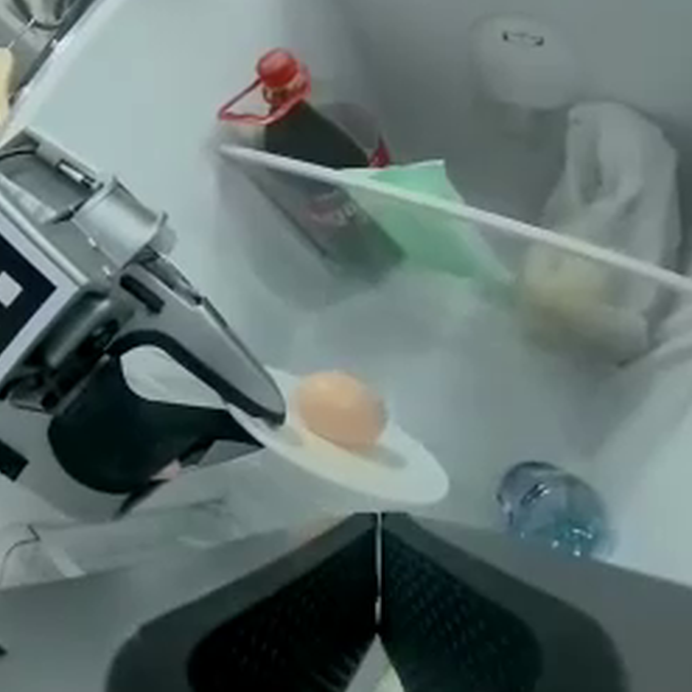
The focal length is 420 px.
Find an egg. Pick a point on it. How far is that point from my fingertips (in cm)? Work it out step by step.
Where the fingertips would meet: at (354, 518), depth ≈ 10.7 cm
Egg: at (337, 404), depth ≈ 23.6 cm
Forward = object depth − fingertip depth = 23.6 − 10.7 = 12.9 cm
Right of the fingertips ≈ -1.7 cm
Down from the fingertips ≈ -0.5 cm
Straight-line distance = √(forward² + right² + down²) = √(12.9² + (-1.7)² + (-0.5)²) = 13.0 cm
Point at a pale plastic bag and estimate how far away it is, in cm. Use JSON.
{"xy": [617, 186], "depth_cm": 33.3}
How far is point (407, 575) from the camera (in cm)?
9.0
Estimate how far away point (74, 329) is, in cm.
11.6
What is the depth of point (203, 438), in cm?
18.6
